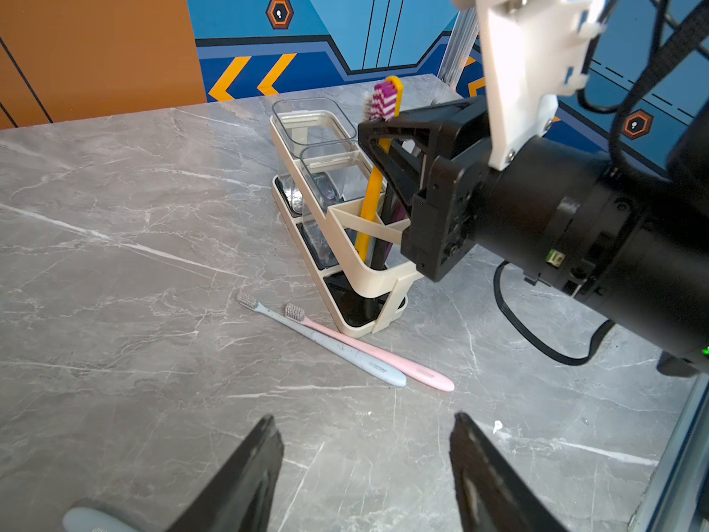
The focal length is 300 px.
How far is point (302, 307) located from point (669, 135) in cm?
66.1

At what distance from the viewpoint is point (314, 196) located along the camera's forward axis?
278mm

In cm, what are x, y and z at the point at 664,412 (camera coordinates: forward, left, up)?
(32.5, -35.2, -15.5)

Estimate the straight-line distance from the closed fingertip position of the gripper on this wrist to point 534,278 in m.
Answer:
0.104

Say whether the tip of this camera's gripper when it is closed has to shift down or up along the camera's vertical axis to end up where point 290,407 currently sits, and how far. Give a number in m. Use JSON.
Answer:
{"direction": "down", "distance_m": 0.067}

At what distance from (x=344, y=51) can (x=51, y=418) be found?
64.5cm

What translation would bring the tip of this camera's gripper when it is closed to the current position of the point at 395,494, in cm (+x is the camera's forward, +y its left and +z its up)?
(14.8, -2.9, -12.5)

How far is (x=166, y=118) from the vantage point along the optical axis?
1.475 feet

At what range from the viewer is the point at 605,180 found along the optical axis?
0.118m

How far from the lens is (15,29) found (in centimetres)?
34.6

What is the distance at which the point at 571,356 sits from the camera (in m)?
0.345

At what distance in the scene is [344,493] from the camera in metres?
0.239

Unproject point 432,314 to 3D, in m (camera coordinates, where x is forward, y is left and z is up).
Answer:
(0.343, -0.091, -0.053)

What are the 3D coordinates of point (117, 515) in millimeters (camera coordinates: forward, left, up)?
(214, 161, -159)

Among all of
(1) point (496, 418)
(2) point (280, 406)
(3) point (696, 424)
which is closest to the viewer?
(2) point (280, 406)

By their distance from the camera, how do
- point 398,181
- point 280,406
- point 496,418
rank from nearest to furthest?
point 398,181 < point 280,406 < point 496,418

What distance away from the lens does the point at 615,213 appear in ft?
0.371

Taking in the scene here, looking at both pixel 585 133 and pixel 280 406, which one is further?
pixel 585 133

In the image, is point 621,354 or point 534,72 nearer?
point 534,72

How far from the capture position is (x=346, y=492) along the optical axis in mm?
240

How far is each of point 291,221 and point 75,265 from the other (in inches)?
8.31

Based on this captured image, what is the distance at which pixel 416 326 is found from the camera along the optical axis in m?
0.332

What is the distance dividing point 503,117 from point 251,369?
0.870 ft

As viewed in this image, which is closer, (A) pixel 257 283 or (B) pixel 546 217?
(B) pixel 546 217

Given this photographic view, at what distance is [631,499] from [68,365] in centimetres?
51.1

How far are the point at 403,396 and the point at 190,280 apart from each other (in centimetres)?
24.2

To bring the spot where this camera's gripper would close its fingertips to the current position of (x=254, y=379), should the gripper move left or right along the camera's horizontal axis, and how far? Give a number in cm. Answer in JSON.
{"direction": "left", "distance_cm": 9.4}
